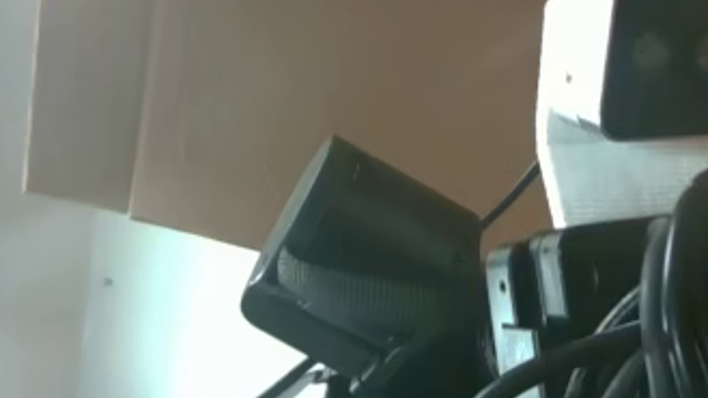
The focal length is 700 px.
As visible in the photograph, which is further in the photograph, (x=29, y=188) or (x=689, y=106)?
(x=29, y=188)

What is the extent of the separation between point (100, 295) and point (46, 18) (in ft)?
5.970

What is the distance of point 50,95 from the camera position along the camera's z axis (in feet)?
3.211

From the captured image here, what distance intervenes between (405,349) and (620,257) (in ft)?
0.316

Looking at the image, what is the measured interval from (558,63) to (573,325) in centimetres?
7.0

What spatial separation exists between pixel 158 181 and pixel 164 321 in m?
1.703

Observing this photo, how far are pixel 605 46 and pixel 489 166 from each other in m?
0.733

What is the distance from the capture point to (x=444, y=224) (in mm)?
222

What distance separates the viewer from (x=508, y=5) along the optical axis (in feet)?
2.714

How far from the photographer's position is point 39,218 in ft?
8.391

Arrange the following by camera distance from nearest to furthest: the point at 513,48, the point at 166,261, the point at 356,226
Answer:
the point at 356,226
the point at 513,48
the point at 166,261

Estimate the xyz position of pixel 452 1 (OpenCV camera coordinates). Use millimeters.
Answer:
(122, -240, 837)

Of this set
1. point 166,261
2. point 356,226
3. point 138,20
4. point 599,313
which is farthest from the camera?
point 166,261

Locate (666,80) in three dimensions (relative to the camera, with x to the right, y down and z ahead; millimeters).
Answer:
(74, -28, 156)

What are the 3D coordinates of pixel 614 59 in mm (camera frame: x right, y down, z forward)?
(60, -32, 154)

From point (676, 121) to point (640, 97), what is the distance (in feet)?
0.041

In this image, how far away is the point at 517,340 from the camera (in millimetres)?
155

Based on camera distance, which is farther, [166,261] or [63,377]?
[63,377]

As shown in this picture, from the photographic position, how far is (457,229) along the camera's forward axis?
22.4 cm

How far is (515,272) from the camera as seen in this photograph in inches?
6.11

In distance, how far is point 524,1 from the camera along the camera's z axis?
0.823 metres

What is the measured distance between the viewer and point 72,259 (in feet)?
8.481
